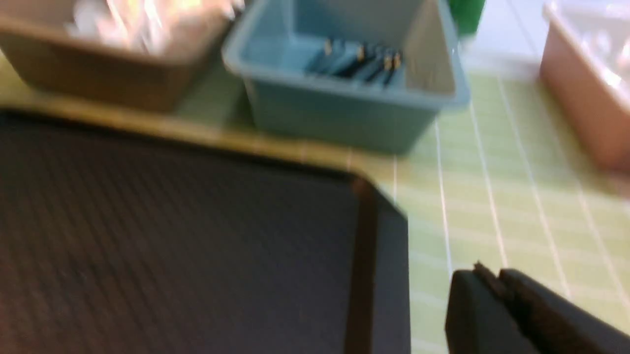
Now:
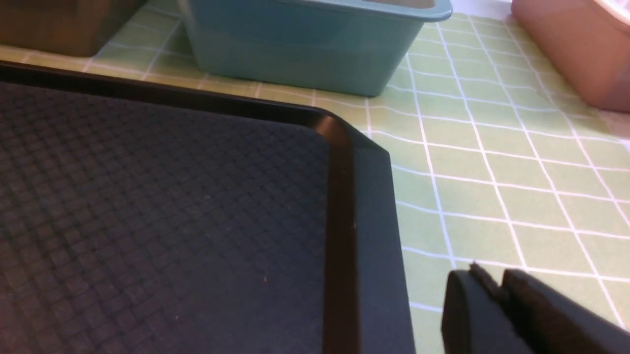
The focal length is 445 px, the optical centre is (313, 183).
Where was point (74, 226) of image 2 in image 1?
[160, 263]
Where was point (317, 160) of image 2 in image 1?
[348, 214]
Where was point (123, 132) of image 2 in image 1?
[195, 185]
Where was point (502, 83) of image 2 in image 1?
[520, 143]
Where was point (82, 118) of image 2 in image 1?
[165, 172]
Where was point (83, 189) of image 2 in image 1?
[166, 233]
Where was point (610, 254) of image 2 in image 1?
[596, 309]
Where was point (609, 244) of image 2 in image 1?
[597, 300]
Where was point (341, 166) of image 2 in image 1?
[367, 222]
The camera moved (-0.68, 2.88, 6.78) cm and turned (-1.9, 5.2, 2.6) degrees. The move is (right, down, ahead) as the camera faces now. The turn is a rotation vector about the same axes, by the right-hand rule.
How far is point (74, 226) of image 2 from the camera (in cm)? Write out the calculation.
In image 1: (160, 263)
Lens distortion: small
Corrected for the turn = (160, 263) rotated by (1.9, -5.2, -2.6) degrees = (118, 258)
Shift in x = 118 - 74 = 44 px
Pixels from centre = 118 - 313 = -195 px
Depth = (focal length · move right - pixels from centre · move ahead) / shift = (445 · (-0.68) - (-195) · 6.78) / 44 = (-302.6 - (-1322.1)) / 44 = 1019.5 / 44 = 23.2 cm
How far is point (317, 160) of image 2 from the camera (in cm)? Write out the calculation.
In image 1: (348, 214)
Lens distortion: small
Corrected for the turn = (348, 214) rotated by (1.9, -5.2, -2.6) degrees = (309, 198)
Shift in y = 198 - 160 = 38 px
Pixels from centre = 198 - 183 = 15 px
Depth = (focal length · move down - pixels from centre · move ahead) / shift = (445 · 2.88 - 15 · 6.78) / 38 = (1281.6 - 101.7) / 38 = 1179.9 / 38 = 31.1 cm
